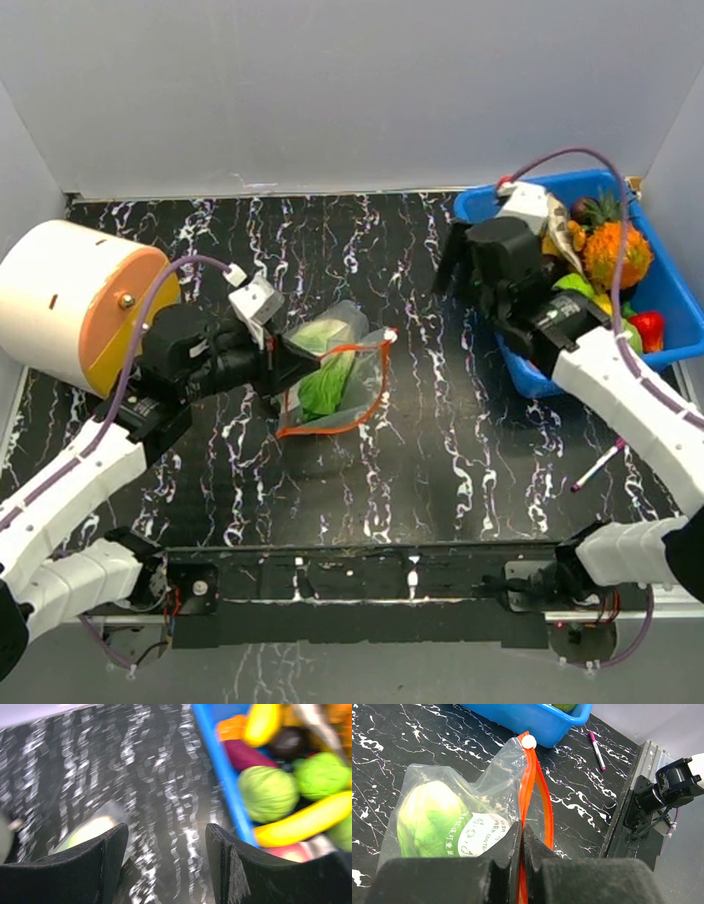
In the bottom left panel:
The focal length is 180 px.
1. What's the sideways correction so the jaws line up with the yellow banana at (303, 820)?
right by 18.7 cm
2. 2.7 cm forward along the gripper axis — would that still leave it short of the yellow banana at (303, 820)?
yes
